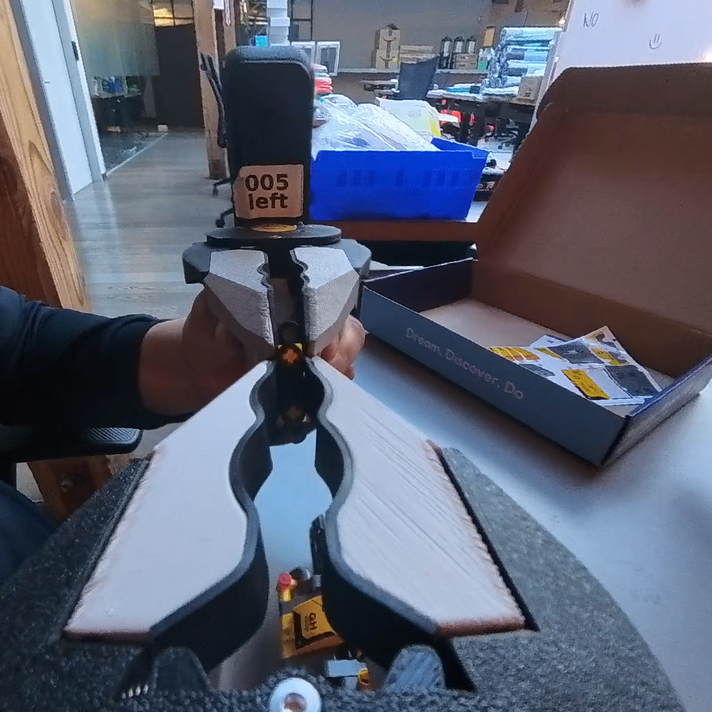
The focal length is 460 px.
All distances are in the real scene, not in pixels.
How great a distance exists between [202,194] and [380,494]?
15.582 ft

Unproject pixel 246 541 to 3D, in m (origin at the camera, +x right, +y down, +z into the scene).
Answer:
(-0.018, 0.031, 0.071)

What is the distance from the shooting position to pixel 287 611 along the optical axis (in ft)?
0.788

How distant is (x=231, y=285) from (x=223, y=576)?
0.423 feet

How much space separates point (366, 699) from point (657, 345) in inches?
24.76

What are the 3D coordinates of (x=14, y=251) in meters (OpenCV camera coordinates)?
(-0.595, -0.178, 0.759)

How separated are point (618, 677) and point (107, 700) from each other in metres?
0.063

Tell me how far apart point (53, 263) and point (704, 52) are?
3.314m

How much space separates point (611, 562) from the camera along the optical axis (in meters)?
0.338

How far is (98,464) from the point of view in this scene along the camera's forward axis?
99.3 centimetres

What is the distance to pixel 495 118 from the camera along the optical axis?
12.259ft

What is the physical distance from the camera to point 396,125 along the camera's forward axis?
826mm

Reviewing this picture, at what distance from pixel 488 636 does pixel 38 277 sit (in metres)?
0.955

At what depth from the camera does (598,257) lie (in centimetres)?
63.4

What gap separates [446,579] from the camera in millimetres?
69

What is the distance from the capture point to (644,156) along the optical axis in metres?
0.636

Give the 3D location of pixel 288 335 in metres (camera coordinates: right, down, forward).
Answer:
(-0.023, -0.006, 0.152)

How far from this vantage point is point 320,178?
2.418 ft
